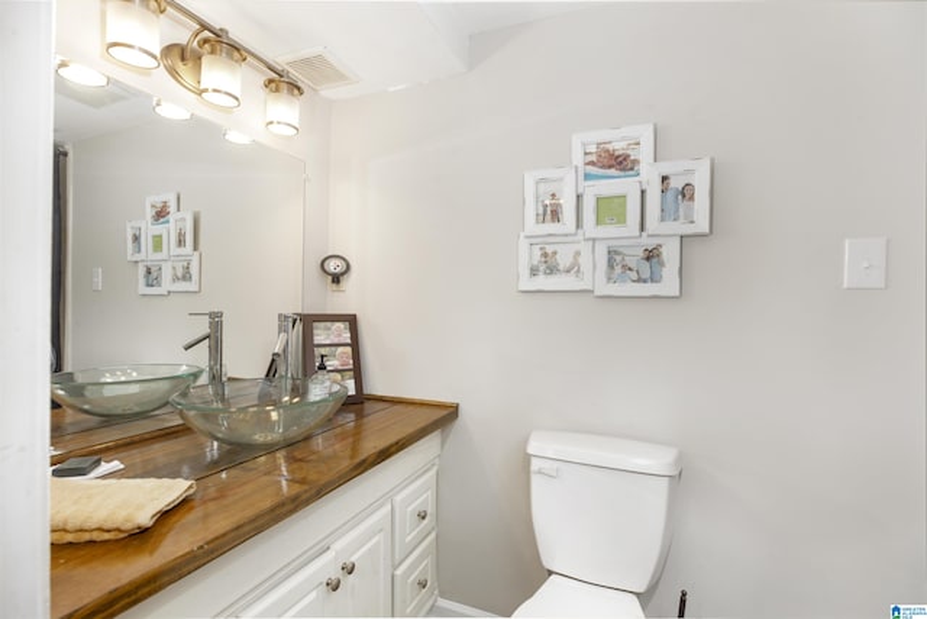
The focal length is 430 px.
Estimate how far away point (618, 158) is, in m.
1.45
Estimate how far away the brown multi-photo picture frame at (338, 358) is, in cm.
176.8
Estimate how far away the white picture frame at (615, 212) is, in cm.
143.6
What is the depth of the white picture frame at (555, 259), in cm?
152.1
